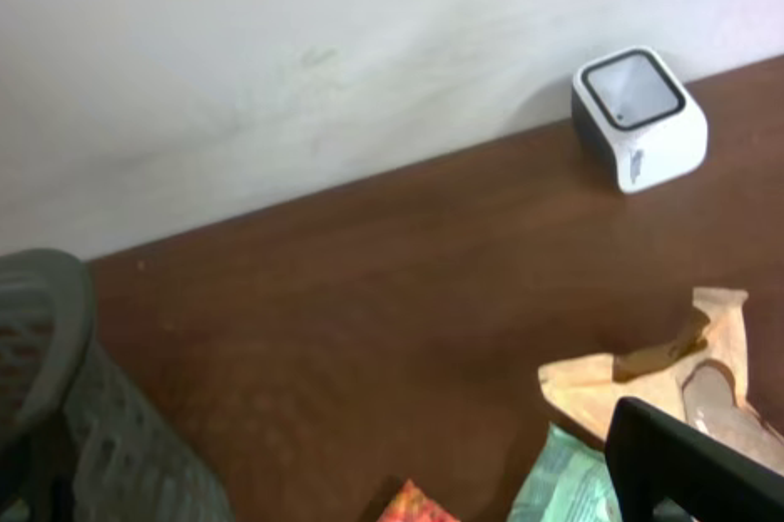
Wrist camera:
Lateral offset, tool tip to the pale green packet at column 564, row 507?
right: 14.3 cm

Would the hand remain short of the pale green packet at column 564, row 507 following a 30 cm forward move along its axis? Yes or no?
no

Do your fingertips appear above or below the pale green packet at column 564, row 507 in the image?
above

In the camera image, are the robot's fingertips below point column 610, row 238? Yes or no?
yes

